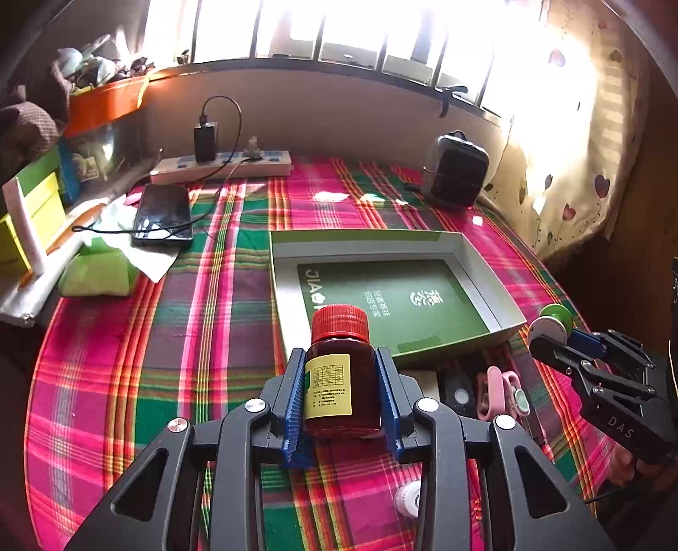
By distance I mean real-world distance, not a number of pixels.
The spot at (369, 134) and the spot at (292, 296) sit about 47.2 cm from each other.
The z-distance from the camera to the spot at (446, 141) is 36.6 cm.
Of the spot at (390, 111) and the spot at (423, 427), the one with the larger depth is the spot at (390, 111).
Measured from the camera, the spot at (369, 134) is 51.9 cm away.
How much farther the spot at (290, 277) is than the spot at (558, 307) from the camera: 10.2 cm.
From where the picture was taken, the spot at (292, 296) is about 23.3 cm away.
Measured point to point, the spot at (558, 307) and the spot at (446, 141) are 34.5 cm apart.
